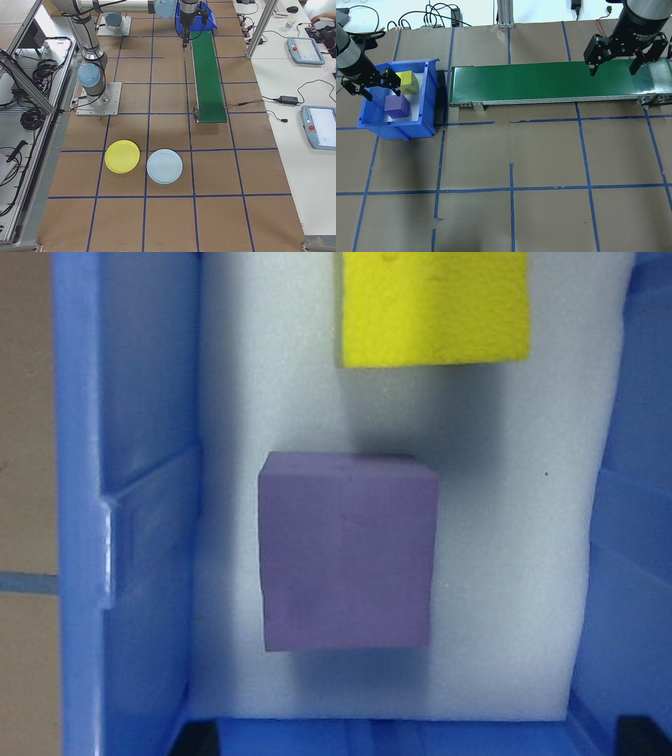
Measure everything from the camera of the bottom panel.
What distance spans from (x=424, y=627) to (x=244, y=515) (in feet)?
0.306

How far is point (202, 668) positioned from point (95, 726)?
0.347 feet

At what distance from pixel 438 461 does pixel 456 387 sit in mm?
31

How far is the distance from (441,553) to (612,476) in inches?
3.04

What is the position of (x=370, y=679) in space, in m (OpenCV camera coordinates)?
(0.015, 0.077, 0.285)

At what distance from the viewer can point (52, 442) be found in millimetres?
297

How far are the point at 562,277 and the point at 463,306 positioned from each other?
0.276ft

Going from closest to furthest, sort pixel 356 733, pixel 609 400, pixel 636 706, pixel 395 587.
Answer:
pixel 395 587 → pixel 636 706 → pixel 609 400 → pixel 356 733

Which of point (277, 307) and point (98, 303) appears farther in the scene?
point (277, 307)

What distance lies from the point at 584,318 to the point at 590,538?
9.3 cm

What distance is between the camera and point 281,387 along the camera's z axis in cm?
26.2

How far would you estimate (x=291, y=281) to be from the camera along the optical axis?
255 millimetres

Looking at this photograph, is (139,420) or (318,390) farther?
(318,390)

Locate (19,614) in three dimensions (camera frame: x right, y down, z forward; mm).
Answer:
(-151, 53, 314)

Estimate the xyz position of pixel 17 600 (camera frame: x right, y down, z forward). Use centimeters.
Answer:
(-15.1, 4.6, 31.2)

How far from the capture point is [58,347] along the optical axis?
0.158 metres

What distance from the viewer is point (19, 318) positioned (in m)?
0.287

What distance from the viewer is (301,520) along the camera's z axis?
210 millimetres

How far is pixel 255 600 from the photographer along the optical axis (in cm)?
27.7

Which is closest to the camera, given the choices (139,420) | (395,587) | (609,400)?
(139,420)

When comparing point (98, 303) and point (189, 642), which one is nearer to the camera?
point (98, 303)

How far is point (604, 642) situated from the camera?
264 millimetres

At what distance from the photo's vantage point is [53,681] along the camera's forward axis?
32.0 cm
